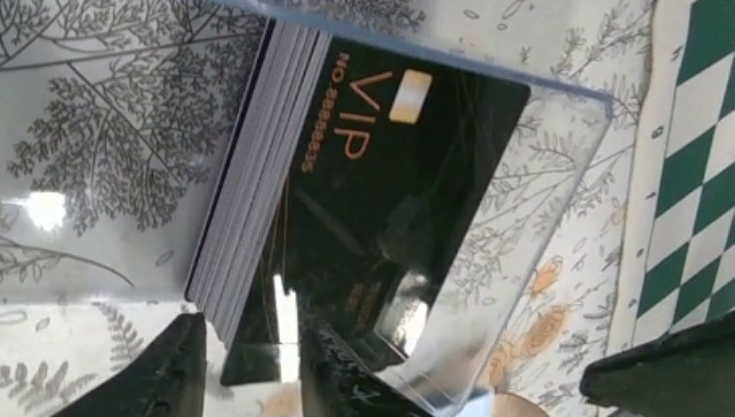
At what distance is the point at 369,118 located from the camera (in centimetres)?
16.3

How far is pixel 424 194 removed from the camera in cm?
17.7

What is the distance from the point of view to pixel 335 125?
0.16 metres

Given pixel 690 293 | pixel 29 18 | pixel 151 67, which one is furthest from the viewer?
pixel 690 293

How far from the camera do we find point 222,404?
0.23m

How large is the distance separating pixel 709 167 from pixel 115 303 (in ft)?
1.00

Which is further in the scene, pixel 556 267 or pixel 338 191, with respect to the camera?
pixel 556 267

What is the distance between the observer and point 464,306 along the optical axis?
29.4 centimetres

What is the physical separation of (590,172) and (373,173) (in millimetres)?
164

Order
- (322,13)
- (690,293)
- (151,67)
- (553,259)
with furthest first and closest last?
(690,293), (553,259), (322,13), (151,67)

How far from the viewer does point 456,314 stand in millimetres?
293

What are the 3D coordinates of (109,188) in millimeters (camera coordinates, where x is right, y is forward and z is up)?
(-64, 166, 5)

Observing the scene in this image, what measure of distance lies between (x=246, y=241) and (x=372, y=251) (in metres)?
0.03

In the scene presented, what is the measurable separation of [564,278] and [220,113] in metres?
0.21

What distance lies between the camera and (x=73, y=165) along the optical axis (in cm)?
15.7

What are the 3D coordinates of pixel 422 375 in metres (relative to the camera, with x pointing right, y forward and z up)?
(0.022, 0.300, -0.071)

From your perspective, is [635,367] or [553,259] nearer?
[635,367]

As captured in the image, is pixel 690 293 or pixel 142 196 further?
pixel 690 293

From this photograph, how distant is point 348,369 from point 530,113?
0.572 ft

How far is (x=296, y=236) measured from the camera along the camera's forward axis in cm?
16.6

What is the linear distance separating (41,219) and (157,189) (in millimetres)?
30

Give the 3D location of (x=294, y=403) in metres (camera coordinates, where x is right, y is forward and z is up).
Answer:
(-0.027, 0.253, -0.072)

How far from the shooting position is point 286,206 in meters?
0.16
